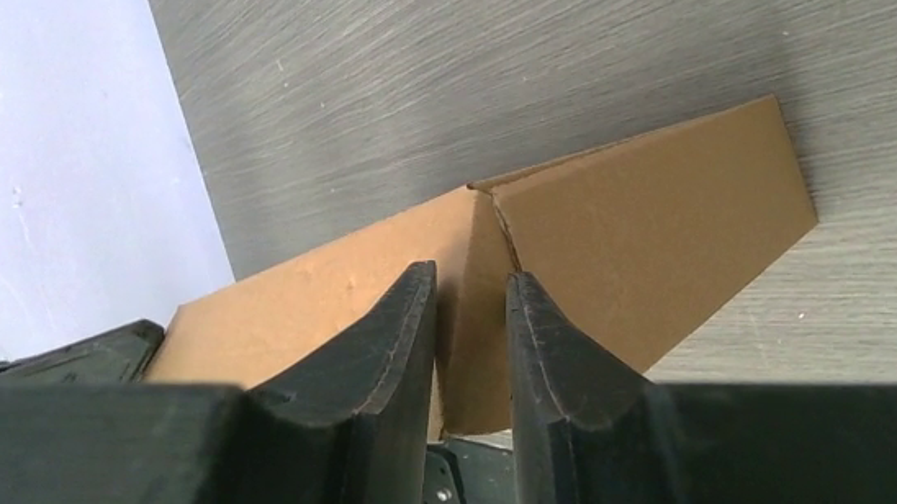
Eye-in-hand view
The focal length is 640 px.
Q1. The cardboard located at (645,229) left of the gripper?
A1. No.

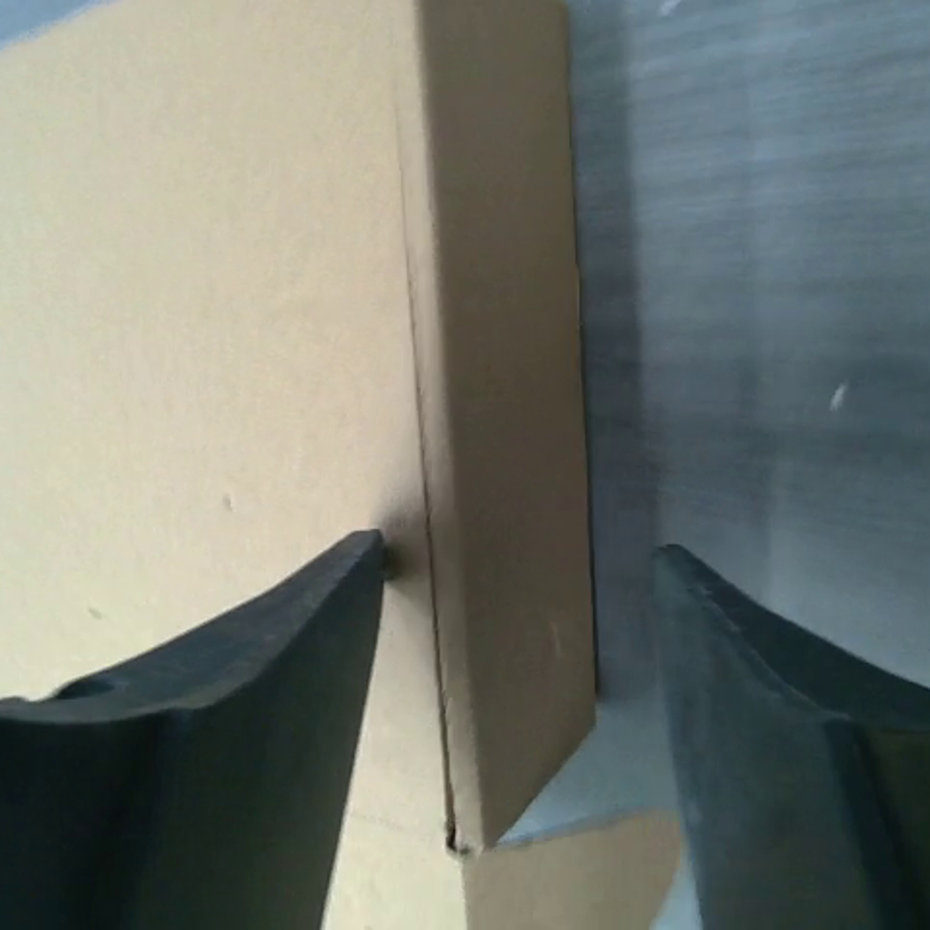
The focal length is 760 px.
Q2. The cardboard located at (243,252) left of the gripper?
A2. Yes.

